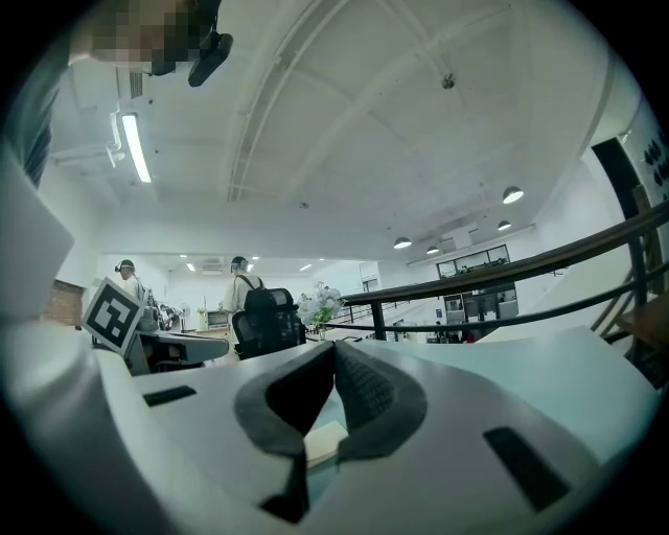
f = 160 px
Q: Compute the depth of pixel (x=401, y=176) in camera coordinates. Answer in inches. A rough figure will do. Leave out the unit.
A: 124
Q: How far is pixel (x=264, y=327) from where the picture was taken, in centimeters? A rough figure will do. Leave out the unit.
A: 96
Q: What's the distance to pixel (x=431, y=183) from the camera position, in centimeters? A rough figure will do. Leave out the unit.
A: 331
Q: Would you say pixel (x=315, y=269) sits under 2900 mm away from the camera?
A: nope
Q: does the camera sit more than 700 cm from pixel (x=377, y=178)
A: nope
